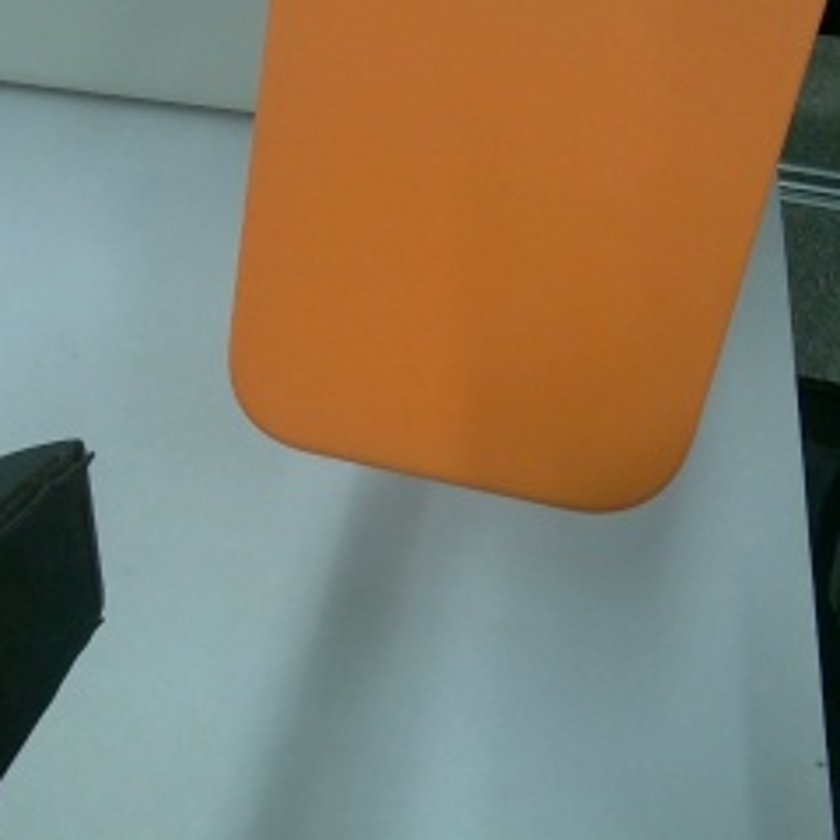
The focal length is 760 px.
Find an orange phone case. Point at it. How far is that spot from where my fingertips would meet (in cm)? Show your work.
Where the fingertips would meet: at (454, 463), depth ≈ 11.2 cm
Orange phone case: at (516, 152), depth ≈ 10.5 cm
Ahead = object depth − fingertip depth = 10.5 − 11.2 = -0.7 cm
Right of the fingertips ≈ 0.8 cm
Down from the fingertips ≈ -4.3 cm
Total distance = √(ahead² + right² + down²) = √((-0.7)² + 0.8² + (-4.3)²) = 4.4 cm
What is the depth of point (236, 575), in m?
0.176
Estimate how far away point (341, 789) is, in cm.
15.2
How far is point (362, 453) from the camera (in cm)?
12.1
